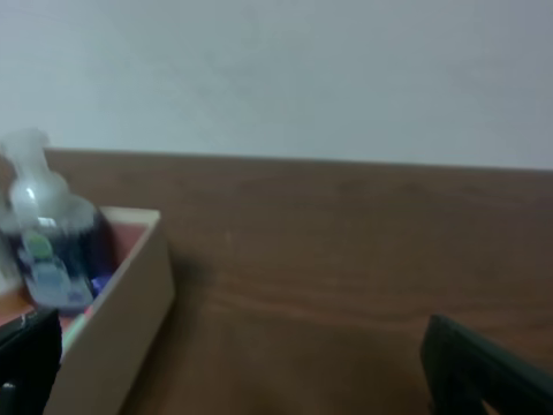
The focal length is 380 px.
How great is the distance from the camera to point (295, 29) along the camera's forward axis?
0.52 m

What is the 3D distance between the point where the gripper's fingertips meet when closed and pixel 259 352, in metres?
0.22

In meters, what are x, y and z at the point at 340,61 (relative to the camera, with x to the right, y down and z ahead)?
(0.088, -0.205, 0.534)

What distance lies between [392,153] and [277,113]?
0.19 meters

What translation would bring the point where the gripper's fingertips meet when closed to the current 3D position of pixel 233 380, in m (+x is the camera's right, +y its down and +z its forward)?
(-0.022, 0.094, 0.181)

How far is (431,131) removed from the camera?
0.56 m

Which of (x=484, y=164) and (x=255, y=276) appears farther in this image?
(x=484, y=164)

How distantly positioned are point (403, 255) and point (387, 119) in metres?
0.24

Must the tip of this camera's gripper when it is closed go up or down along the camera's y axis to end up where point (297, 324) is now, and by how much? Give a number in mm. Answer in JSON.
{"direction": "down", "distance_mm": 66}

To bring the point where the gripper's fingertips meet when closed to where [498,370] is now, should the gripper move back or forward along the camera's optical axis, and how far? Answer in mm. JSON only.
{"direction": "back", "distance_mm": 21}

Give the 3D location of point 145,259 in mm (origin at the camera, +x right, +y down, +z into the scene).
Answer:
(-100, 40, 276)

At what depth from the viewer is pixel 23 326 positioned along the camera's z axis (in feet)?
0.26

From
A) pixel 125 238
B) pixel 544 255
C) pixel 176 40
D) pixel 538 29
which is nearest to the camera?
pixel 125 238

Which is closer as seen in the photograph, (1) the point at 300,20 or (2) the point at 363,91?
(1) the point at 300,20

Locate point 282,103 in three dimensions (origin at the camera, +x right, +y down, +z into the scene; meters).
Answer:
(0.008, -0.160, 0.577)

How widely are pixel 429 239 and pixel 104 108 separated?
0.55 metres

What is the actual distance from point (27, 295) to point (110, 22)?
437 mm

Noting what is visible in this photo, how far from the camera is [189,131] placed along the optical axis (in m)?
0.63

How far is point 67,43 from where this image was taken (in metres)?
0.58

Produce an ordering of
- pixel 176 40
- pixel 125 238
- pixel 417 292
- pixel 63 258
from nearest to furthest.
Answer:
pixel 63 258 → pixel 125 238 → pixel 417 292 → pixel 176 40

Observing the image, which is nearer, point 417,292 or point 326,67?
point 417,292

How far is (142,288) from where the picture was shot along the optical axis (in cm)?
27.3

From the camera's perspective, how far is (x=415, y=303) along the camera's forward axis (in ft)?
1.14

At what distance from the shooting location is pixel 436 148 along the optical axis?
0.58 m

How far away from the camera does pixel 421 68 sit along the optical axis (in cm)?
52.3

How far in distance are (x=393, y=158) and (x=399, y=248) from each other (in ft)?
0.72

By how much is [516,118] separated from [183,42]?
48.2cm
